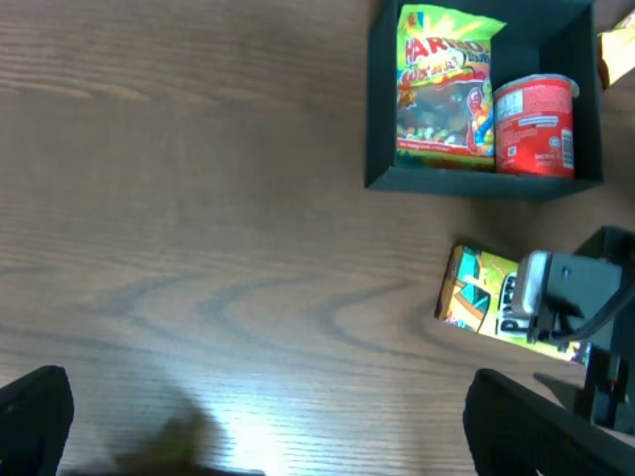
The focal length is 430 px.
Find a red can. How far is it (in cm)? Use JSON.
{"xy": [533, 101], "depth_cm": 40.0}
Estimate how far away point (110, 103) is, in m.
0.455
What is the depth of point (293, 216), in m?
0.449
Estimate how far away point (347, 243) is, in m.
0.448
